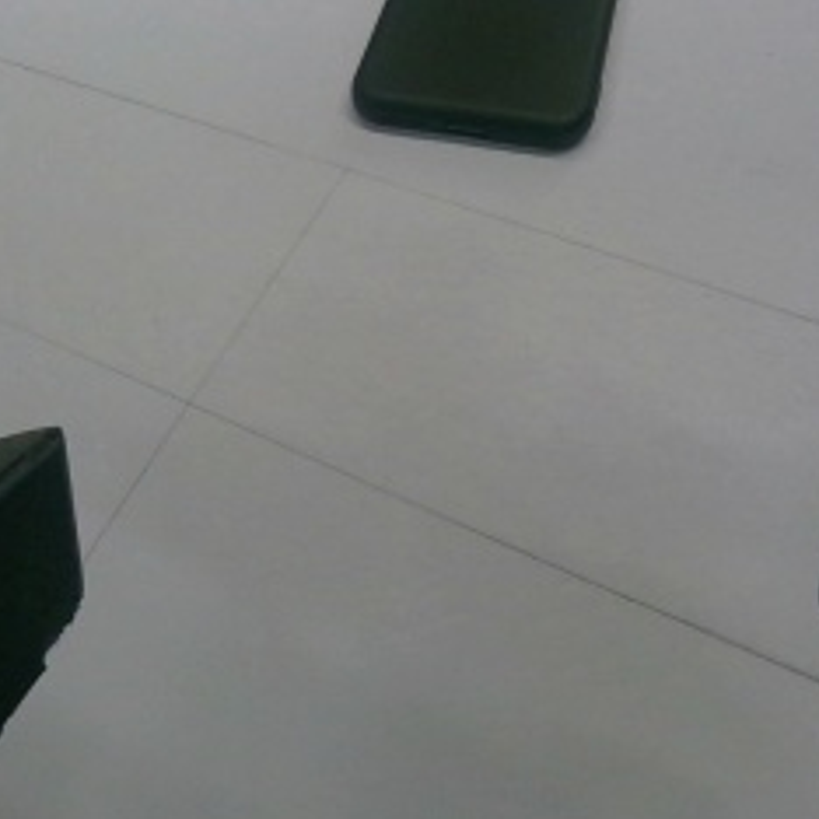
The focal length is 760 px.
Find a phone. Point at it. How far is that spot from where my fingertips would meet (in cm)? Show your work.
Where the fingertips would meet: pixel (436, 460), depth ≈ 11.2 cm
Phone: pixel (484, 68), depth ≈ 24.8 cm
Ahead = object depth - fingertip depth = 24.8 - 11.2 = 13.6 cm
Right of the fingertips ≈ 2.6 cm
Down from the fingertips ≈ -12.0 cm
Distance = √(ahead² + right² + down²) = √(13.6² + 2.6² + (-12.0)²) = 18.3 cm
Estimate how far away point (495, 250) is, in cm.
22.6
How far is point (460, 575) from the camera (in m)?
0.18
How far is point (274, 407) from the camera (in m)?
0.21
